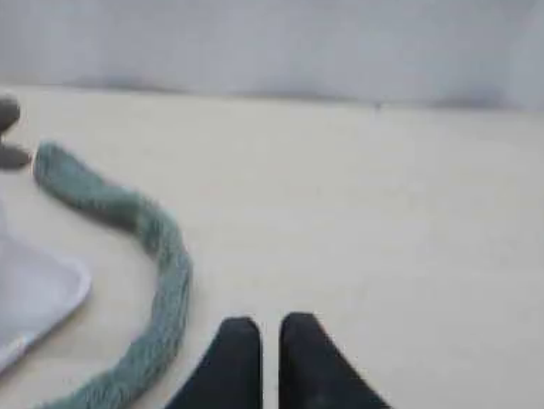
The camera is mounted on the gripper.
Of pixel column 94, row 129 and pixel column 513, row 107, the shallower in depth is pixel column 94, row 129.
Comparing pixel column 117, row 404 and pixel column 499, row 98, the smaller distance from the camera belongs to pixel column 117, row 404.
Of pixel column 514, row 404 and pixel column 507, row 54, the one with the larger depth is pixel column 507, row 54.
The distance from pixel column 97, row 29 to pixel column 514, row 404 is 0.531 metres.
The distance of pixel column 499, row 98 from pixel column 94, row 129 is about 0.429 metres.
